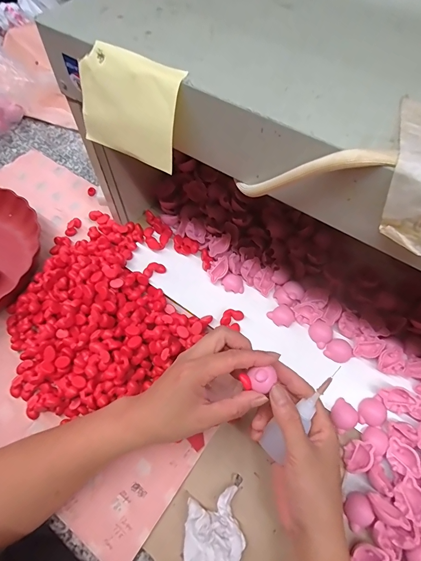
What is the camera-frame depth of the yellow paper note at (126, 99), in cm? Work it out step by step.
Edge pixels: (96, 41), (171, 174)
Physical size across the view ≈ 11.9 cm
Apparent size = √((171 − 96)² + (174 − 41)²) = 153 px
Focal length ≈ 320 px
Distance from the camera = focal length × physical size / apparent size = 320 × 11.9 / 153 = 24.9 cm
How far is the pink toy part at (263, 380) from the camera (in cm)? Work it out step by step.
Edge pixels: (247, 375), (277, 375)
Physical size across the view ≈ 2.7 cm
Apparent size = 277 − 247 = 30 px
Distance from the camera = focal length × physical size / apparent size = 320 × 2.7 / 30 = 28.8 cm
